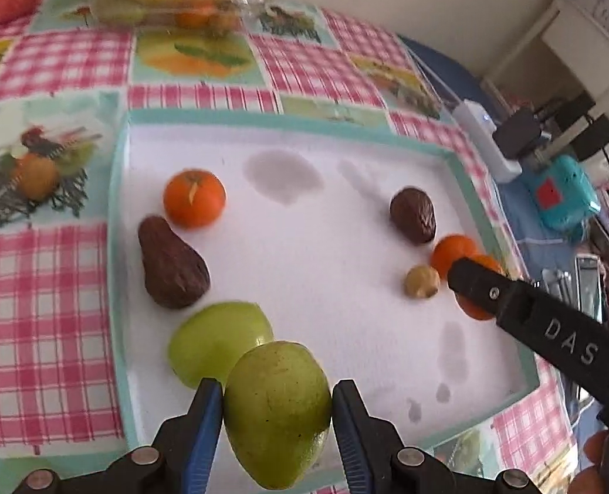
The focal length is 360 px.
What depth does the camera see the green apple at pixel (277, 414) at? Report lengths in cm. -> It's about 9.8 cm away.
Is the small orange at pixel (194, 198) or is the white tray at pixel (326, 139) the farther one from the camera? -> I'd go with the white tray.
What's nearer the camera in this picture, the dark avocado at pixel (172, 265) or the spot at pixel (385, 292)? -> The dark avocado at pixel (172, 265), by the look of it.
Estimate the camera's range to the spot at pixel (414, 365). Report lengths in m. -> That's 0.228 m.
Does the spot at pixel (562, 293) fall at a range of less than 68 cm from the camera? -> yes
